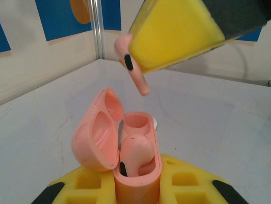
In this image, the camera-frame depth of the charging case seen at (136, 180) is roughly 6.4 cm.
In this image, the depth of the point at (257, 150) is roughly 32.1 cm.
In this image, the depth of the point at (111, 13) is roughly 73.9 cm.
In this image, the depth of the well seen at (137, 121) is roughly 10.5 cm.
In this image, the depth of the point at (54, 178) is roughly 27.6 cm.
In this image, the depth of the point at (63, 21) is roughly 63.2 cm.
